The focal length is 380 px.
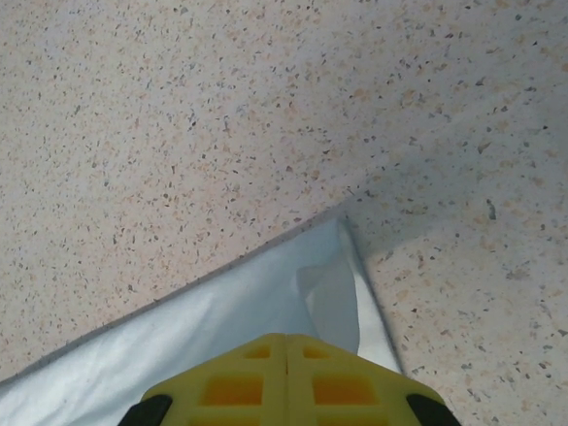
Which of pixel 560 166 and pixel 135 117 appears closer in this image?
pixel 560 166

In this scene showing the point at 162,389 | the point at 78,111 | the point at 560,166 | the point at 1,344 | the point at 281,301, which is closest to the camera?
the point at 162,389

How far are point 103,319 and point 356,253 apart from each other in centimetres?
16.3

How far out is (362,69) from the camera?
0.168m

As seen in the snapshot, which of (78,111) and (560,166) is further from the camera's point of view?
(78,111)

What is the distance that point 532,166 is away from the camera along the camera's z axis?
0.138 m

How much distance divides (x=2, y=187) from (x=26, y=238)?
0.171 ft

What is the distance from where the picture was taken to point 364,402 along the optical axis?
71mm

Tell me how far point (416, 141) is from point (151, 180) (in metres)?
0.146

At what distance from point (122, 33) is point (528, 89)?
228 mm

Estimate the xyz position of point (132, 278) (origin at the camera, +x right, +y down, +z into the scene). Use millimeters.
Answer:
(-89, 39, 221)

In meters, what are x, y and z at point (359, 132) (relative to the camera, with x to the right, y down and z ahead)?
(0.033, -0.035, 0.167)

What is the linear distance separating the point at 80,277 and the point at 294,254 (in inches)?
5.99

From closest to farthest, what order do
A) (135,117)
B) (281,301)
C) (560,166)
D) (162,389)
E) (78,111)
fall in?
(162,389) → (560,166) → (281,301) → (135,117) → (78,111)

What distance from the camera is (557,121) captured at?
0.135 metres

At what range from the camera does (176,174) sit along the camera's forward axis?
0.212m

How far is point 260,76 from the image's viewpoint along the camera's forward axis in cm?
19.1

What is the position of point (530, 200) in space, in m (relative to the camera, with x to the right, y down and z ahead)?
(0.090, -0.005, 0.137)

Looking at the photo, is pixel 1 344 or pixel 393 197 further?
pixel 1 344

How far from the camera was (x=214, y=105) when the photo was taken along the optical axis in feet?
0.667

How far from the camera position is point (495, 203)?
142 mm

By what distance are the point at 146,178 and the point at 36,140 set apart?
4.57 inches

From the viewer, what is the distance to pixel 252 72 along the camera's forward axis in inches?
7.62
